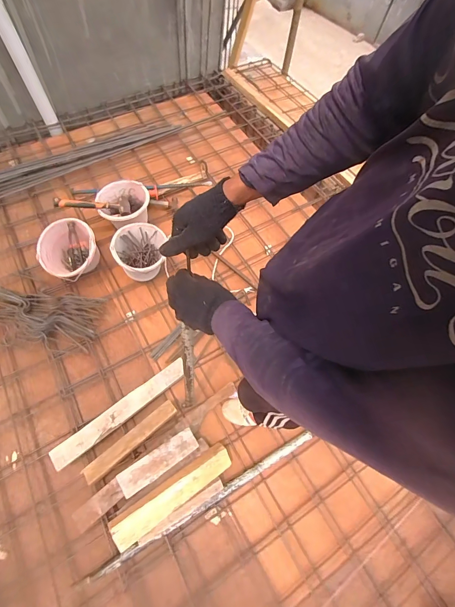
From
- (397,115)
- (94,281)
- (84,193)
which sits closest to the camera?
(397,115)

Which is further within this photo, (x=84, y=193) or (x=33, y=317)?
(x=84, y=193)

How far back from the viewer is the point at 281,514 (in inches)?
42.80

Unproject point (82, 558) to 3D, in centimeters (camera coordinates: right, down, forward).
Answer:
(-45.8, 77.9, 99.3)

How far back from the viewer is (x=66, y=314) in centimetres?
126.9

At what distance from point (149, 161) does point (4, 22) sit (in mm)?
1065

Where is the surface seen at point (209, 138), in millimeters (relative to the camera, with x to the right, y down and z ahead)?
(-129, -1102, 1908)

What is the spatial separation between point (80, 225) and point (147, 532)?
46.13 inches

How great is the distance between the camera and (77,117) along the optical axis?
6.236ft

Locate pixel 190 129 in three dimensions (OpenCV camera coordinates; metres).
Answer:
(-0.255, -1.176, 1.914)

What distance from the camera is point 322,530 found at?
1.093 meters

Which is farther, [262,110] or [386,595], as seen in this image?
[262,110]

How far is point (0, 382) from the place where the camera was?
46.74 inches

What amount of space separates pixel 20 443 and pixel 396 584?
1340mm

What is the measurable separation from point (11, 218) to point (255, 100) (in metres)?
1.747

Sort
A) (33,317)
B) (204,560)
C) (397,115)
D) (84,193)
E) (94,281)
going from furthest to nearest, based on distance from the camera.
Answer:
(84,193), (94,281), (33,317), (204,560), (397,115)

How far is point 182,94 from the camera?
81.95 inches

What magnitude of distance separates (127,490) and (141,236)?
3.166ft

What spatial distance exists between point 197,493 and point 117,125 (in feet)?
6.863

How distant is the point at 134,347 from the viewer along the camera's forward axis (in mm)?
1275

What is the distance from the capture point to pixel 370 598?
1020 millimetres

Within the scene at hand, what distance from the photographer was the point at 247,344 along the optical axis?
0.408 m

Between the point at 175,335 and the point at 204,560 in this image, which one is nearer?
the point at 204,560
